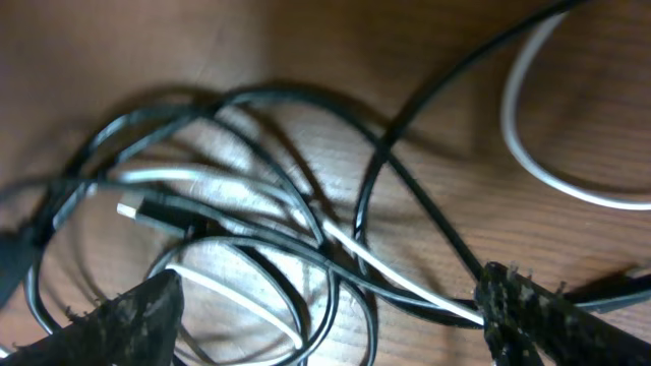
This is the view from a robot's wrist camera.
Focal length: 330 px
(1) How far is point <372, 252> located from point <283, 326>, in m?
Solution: about 0.060m
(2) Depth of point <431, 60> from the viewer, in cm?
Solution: about 11.4cm
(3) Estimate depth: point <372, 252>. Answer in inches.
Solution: about 5.6in
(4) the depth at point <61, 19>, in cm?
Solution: about 11.8cm
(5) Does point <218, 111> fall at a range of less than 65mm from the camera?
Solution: nope
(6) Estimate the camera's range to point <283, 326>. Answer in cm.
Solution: about 16.0cm
